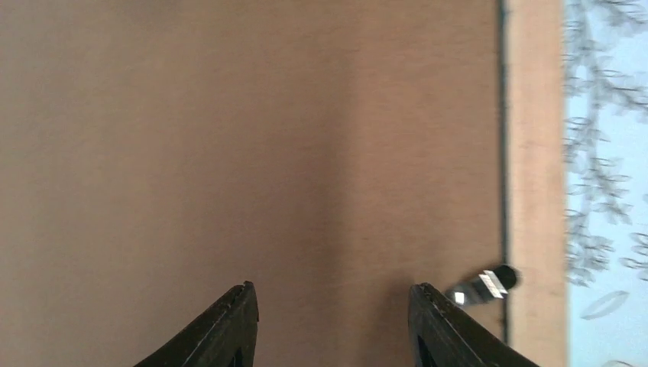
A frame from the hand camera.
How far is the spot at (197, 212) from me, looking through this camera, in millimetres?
138
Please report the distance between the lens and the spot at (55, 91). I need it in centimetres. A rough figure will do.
17
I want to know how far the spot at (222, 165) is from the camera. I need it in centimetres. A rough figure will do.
13
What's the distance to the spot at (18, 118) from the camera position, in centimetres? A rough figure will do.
18
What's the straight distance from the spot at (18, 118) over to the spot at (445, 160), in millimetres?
220
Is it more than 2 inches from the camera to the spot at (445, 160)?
yes
